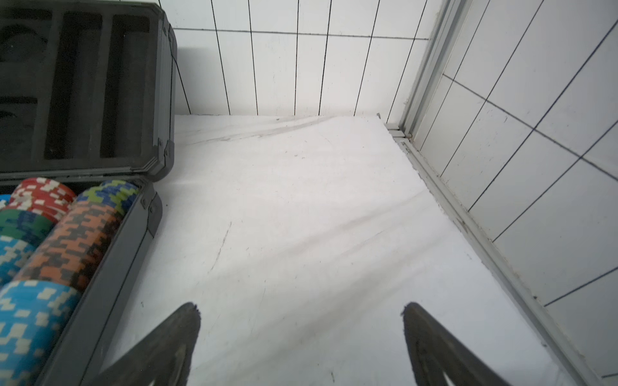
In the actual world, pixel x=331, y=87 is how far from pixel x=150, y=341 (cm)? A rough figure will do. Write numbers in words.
forty-three centimetres
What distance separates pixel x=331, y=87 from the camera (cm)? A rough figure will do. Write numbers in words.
forty-two centimetres
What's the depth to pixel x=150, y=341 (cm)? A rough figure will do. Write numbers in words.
seven centimetres
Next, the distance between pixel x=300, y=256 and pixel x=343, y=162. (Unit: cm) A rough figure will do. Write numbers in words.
eighteen centimetres
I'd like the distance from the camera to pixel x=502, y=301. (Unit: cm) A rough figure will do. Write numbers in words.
twenty centimetres
